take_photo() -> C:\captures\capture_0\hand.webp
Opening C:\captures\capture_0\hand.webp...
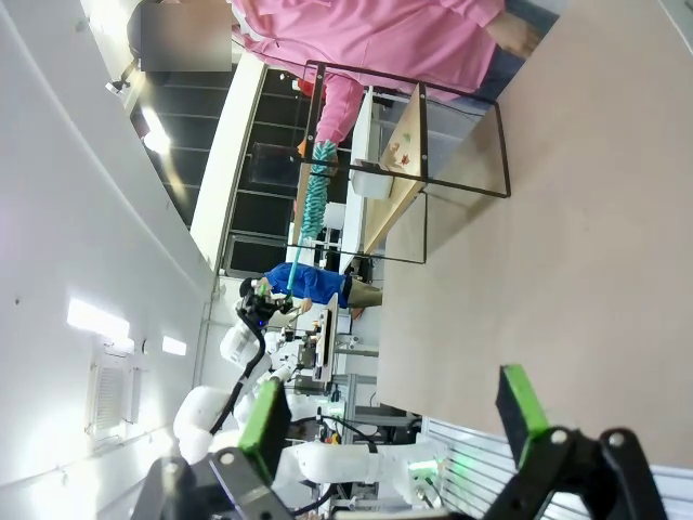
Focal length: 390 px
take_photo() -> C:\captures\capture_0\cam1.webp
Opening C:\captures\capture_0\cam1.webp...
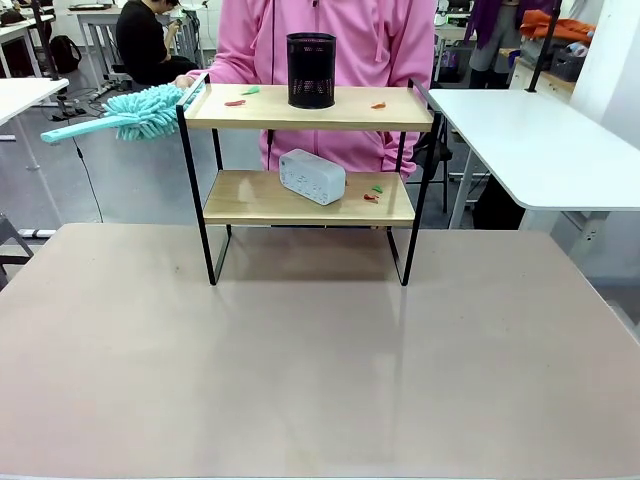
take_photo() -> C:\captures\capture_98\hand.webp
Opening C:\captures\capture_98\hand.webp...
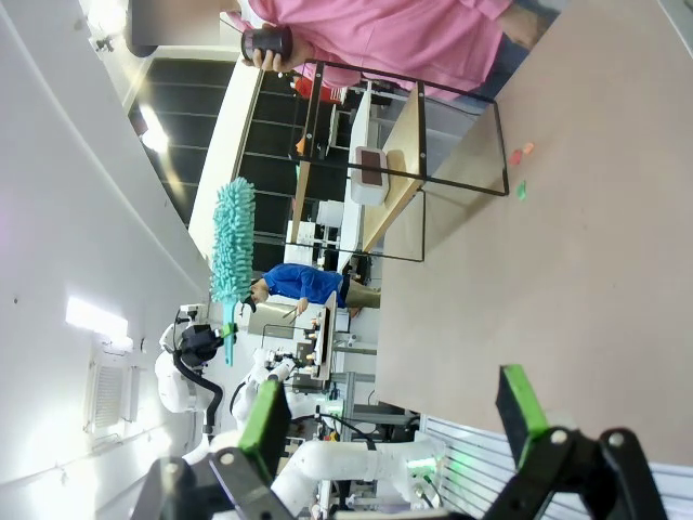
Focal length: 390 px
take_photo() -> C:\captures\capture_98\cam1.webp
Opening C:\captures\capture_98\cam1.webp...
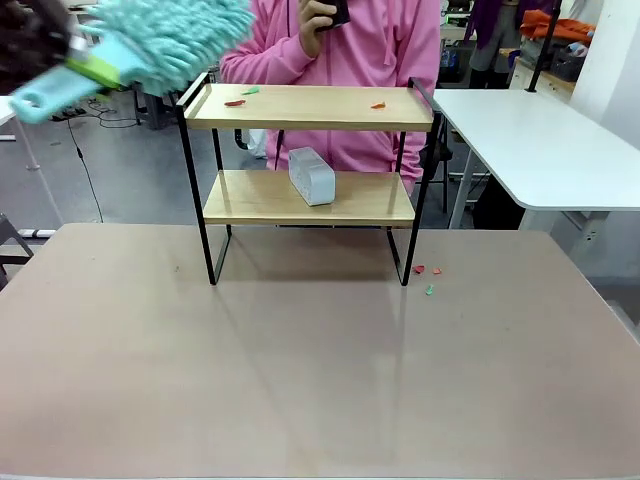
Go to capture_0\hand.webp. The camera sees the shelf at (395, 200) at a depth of 2.2 feet.
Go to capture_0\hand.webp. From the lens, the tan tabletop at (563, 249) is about 1.3 feet away.
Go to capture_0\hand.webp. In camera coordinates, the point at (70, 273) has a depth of 6.9 feet.
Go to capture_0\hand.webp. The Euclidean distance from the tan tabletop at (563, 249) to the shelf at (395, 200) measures 1.0 feet.
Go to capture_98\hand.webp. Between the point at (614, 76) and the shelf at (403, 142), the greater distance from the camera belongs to the shelf at (403, 142).
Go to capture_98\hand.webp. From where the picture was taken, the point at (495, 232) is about 1.9 feet away.
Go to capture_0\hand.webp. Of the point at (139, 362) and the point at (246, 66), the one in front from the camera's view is the point at (139, 362).
